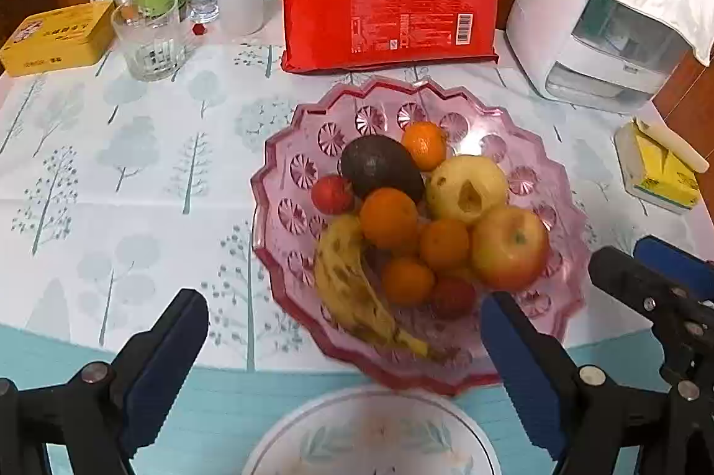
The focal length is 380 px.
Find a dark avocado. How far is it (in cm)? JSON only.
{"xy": [374, 160], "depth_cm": 30.2}
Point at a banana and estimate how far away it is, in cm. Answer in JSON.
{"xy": [343, 286], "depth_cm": 23.6}
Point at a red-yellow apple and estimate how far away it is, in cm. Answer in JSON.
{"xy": [508, 252], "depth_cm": 25.7}
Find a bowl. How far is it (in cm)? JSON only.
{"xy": [305, 151], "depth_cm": 31.4}
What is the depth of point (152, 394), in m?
0.07
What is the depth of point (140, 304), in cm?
27.5
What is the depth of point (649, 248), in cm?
15.1
